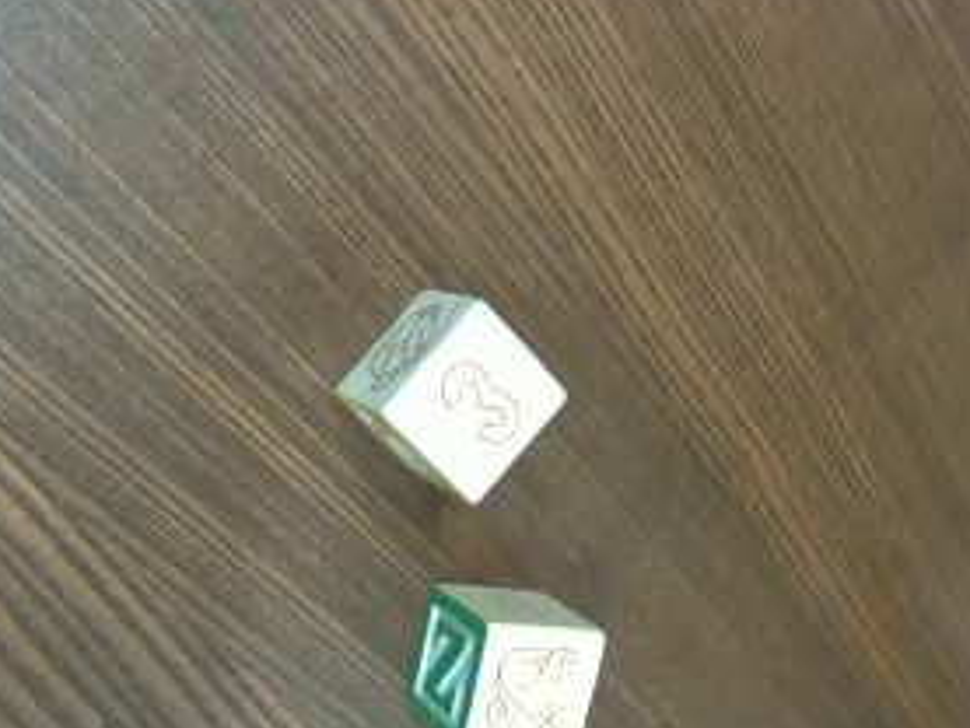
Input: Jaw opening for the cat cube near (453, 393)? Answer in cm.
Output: 3.9
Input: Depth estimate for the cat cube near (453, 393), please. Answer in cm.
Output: 22.3
